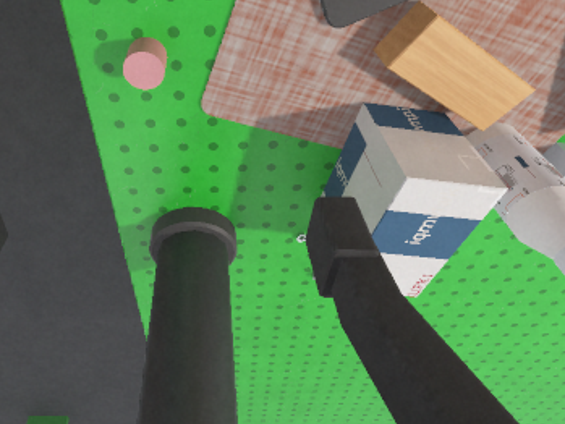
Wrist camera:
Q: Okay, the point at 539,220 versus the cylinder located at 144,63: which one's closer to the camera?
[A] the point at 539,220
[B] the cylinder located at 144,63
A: B
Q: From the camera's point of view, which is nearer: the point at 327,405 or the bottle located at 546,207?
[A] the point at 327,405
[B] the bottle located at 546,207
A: B
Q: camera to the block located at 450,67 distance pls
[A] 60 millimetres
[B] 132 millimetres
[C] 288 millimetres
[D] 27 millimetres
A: C
